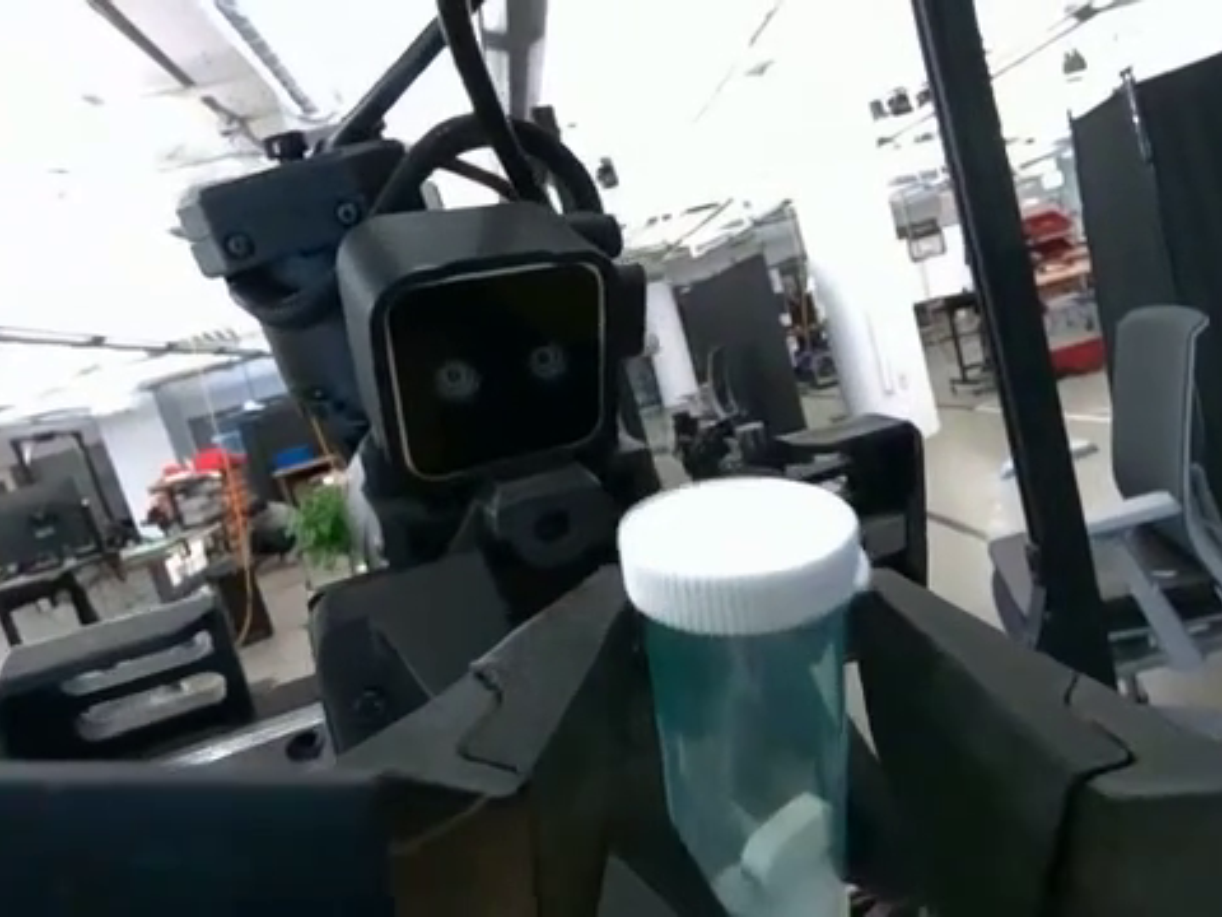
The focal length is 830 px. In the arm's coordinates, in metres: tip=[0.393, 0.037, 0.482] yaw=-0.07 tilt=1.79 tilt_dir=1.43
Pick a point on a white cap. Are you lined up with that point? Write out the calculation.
White cap: pixel (739, 548)
Where the gripper would land if lowered vertically: (761, 609)
Error right in the picture ≈ -0.001 m
Error up in the picture ≈ -0.016 m (as if seen from straight overhead; perspective puts the point's pixel above the landing spot)
Picture right, in the arm's axes = (cos(yaw), sin(yaw)) = (cos(-0.07), sin(-0.07)) = (0.998, -0.070)
Picture up, in the arm's axes = (-sin(yaw), cos(yaw)) = (0.070, 0.998)
Move = error right × picture right + error up × picture up = -0.001 × (0.998, -0.070) + (-0.016) × (0.070, 0.998) = (-0.002, -0.016) m
New position = tip + move = (0.393, 0.037) + (-0.002, -0.016) = (0.391, 0.021) m
Length of the move = √((-0.002)² + (-0.016)²) = 0.016 m
Lined up (within 0.02 m)? 0.016 < 0.02, so yes
